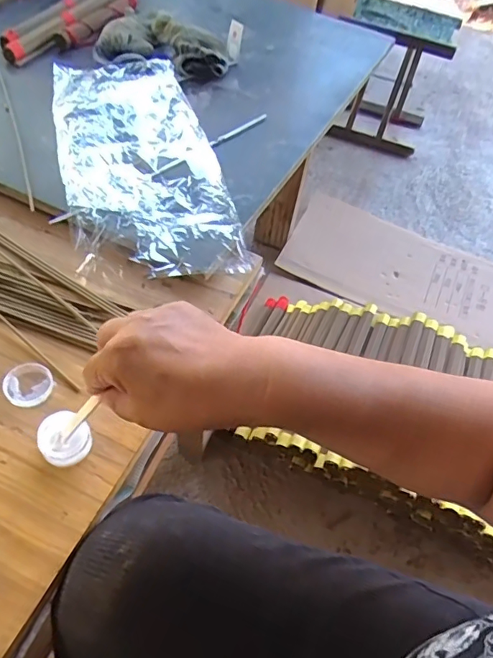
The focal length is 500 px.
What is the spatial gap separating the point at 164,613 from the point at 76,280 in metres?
0.306

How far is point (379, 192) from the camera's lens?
53.28 inches

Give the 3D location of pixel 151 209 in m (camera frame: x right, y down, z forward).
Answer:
(-0.099, -0.125, 0.522)

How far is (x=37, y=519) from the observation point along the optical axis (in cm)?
34.9

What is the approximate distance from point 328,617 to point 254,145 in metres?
0.514

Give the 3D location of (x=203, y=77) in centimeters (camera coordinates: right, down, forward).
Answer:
(-6.3, -36.4, 72.4)

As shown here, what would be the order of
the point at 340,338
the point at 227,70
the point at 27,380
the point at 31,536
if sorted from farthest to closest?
the point at 340,338 > the point at 227,70 > the point at 27,380 > the point at 31,536

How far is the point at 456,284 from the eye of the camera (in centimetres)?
114.9

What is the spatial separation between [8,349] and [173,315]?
0.214 meters

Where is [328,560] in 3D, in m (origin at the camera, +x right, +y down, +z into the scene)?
(0.059, 0.166, 0.358)

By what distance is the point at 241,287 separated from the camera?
0.505 meters

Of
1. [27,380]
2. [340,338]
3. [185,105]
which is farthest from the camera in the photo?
[340,338]

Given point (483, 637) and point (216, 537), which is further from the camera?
point (216, 537)

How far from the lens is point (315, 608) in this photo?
32.1 centimetres

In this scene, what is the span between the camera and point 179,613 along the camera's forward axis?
0.986 feet

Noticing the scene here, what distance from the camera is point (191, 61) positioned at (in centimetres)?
72.6

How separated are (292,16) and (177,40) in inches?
12.49

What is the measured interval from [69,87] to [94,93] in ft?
0.114

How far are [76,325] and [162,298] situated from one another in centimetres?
8.5

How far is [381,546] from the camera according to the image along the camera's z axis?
2.556 feet

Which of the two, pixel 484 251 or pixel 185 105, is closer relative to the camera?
pixel 185 105

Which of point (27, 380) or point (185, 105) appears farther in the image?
point (185, 105)

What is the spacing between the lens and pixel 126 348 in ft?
0.890
